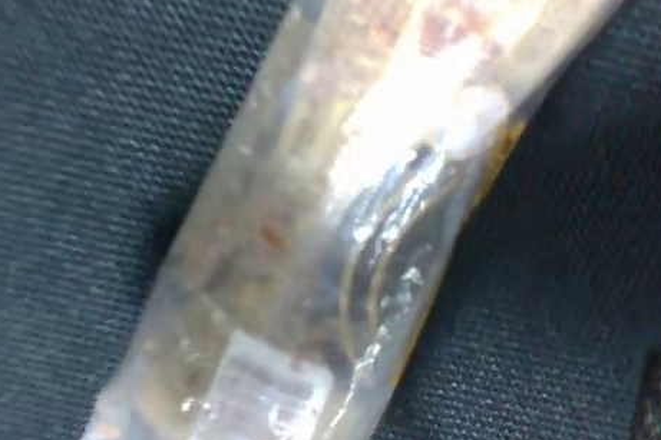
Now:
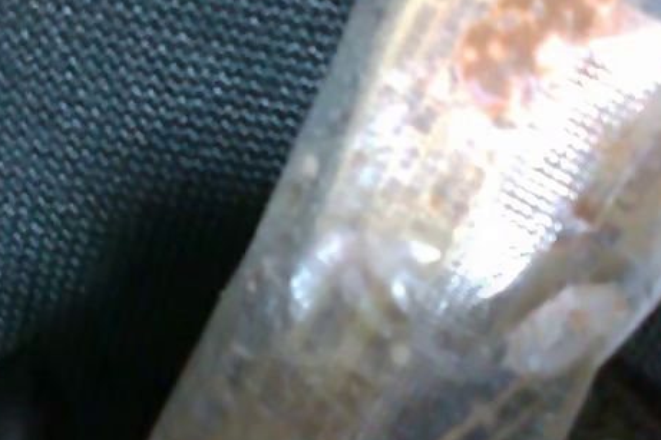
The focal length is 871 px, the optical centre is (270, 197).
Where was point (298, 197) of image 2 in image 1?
[288, 38]
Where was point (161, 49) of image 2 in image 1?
out of view
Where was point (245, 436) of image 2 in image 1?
[248, 213]
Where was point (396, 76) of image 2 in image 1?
out of view
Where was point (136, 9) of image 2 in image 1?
out of view
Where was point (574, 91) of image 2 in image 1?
out of view
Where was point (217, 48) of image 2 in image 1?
out of view
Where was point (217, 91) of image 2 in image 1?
out of view
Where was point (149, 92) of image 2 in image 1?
out of view
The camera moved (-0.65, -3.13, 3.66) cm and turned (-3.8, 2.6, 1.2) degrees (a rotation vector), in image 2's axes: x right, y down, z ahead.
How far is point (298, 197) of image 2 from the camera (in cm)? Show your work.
Match in image 1: (288, 38)
Lens distortion: small
Corrected for the turn = (288, 38) rotated by (3.8, -2.6, -1.2) degrees = (244, -22)
Disparity in y = -22 - 197 = -219 px
Pixels from centre = -22 - 197 = -219 px
Depth = (focal length · move down - pixels from centre · move ahead) / disparity = (871 · (-3.13) - (-219) · 3.66) / (-219) = (-2726.23 - (-801.54)) / (-219) = -1924.69 / (-219) = 8.8 cm
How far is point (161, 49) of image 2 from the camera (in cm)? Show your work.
Match in image 1: out of view, so can't triangulate
Depth by eye ≈ 10.4 cm
